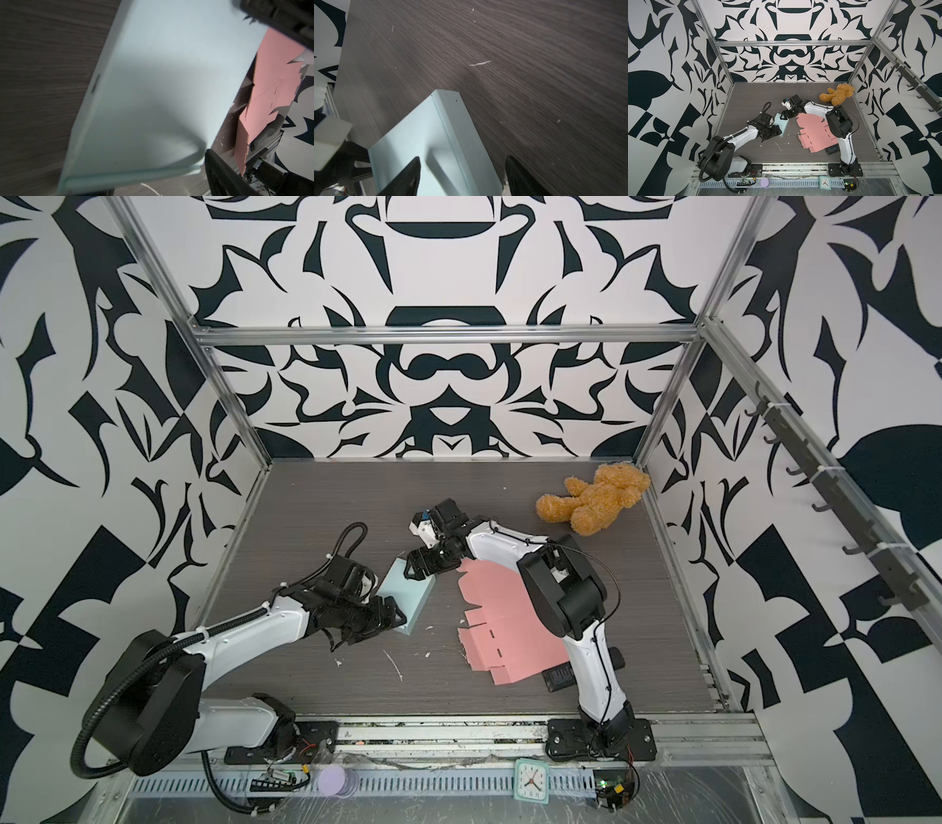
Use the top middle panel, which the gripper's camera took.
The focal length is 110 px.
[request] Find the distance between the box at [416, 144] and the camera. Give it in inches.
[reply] Approx. 4.2 inches
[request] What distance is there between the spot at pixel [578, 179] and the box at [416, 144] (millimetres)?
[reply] Approx. 133 millimetres
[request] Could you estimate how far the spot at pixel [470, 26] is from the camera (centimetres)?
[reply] Approx. 12.2 centimetres
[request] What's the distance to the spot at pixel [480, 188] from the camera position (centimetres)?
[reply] Approx. 8.2 centimetres
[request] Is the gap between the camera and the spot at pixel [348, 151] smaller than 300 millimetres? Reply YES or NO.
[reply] YES
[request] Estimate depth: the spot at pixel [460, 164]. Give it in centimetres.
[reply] Approx. 8.2 centimetres
